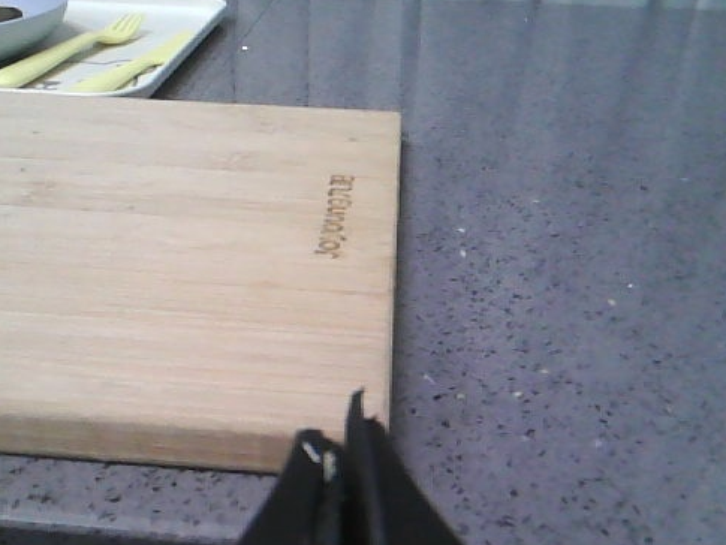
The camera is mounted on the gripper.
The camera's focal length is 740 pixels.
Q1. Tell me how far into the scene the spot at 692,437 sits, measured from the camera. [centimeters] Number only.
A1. 21.2

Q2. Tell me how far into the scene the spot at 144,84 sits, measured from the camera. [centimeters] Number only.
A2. 41.5

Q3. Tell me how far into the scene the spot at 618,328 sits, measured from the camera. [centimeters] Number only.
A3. 25.7

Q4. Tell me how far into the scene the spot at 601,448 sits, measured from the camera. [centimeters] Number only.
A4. 20.6

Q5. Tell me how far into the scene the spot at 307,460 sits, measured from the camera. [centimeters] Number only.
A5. 9.9

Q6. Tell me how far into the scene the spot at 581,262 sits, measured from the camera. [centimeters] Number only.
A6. 29.4

